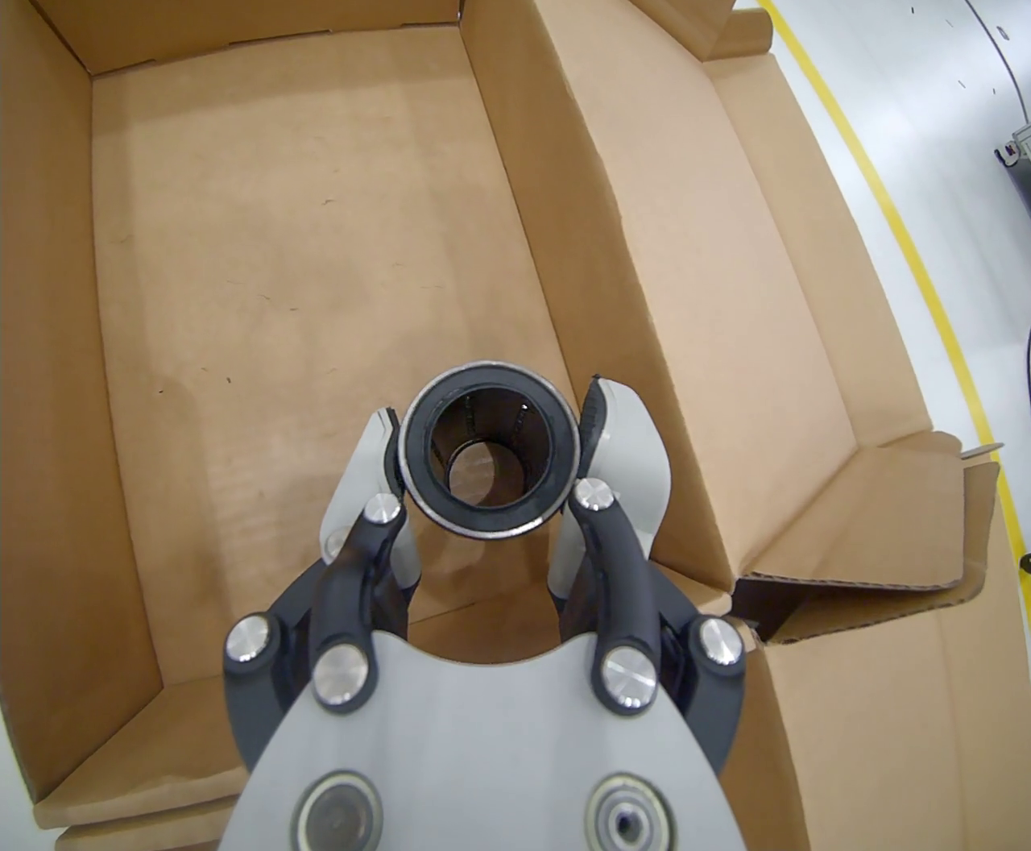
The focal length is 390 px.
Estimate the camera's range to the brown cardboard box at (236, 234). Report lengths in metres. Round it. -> Looks like 0.18 meters.
